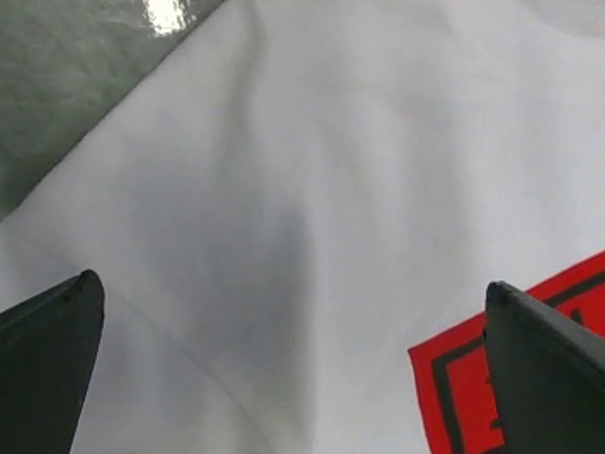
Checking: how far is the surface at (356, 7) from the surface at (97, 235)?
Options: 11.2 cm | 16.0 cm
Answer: 11.2 cm
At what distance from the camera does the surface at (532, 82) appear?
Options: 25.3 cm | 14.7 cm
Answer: 25.3 cm
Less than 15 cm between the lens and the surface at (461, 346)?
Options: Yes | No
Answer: No
